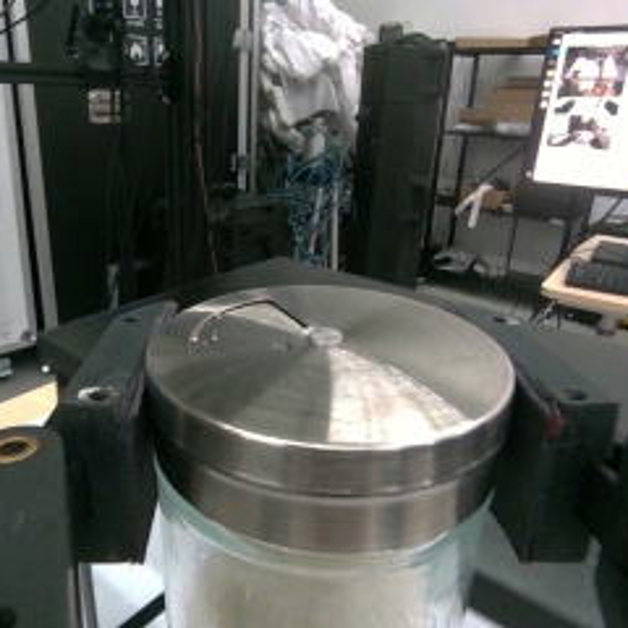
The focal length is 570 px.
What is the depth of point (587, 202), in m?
2.652
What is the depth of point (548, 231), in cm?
293.3
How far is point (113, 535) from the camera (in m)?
0.073
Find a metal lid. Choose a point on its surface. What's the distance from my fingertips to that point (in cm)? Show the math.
Where the fingertips would meet: pixel (301, 345), depth: about 11.2 cm
Metal lid: pixel (331, 388), depth: about 7.3 cm
Ahead = object depth - fingertip depth = 7.3 - 11.2 = -3.9 cm
Right of the fingertips: about 0.1 cm
Down from the fingertips: about 0.3 cm
Total distance = sqrt(ahead^2 + right^2 + down^2) = sqrt((-3.9)^2 + 0.1^2 + 0.3^2) = 3.9 cm
